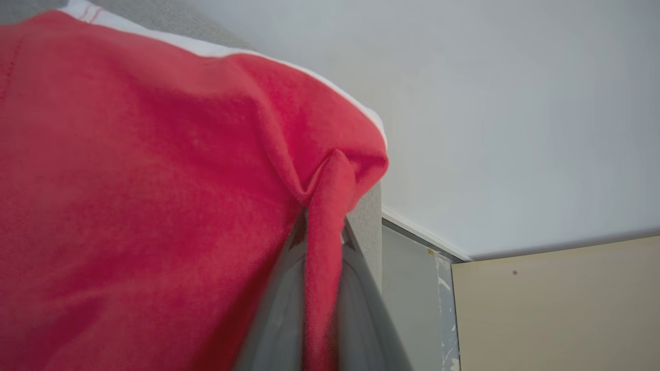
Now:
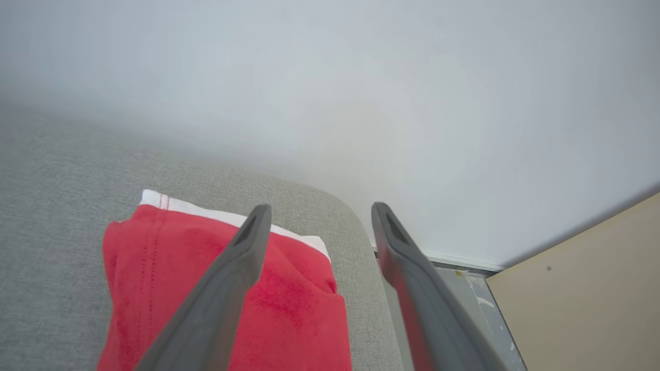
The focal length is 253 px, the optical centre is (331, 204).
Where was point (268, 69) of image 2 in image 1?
out of view
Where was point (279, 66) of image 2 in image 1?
out of view
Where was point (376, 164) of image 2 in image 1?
[413, 92]
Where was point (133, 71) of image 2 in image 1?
out of view
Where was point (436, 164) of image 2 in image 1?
[474, 119]
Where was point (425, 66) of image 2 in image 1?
out of view
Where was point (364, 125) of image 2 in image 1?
[425, 33]
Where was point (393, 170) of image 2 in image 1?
[427, 107]
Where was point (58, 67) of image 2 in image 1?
out of view
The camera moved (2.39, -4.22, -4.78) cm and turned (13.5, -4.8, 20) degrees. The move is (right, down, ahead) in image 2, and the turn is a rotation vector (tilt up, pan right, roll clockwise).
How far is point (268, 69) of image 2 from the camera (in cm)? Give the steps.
Same point in image 1: out of view, so can't triangulate
Depth by eye ≈ 30.8 cm
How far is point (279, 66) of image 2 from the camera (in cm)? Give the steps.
Same point in image 1: out of view, so can't triangulate
Depth by eye ≈ 30.7 cm
